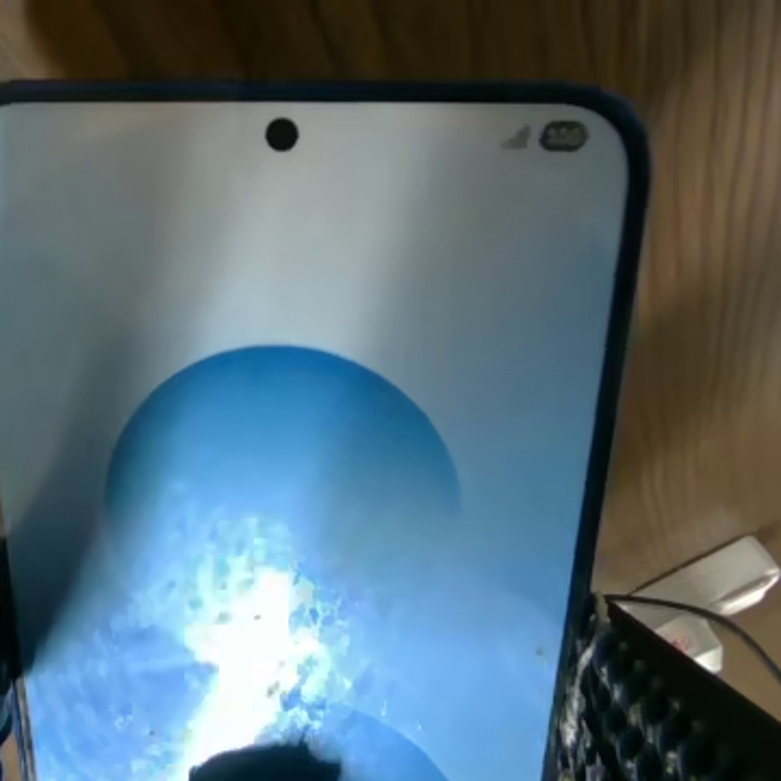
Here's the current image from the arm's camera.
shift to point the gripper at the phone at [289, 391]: 0.1 cm to the right and 3.8 cm up
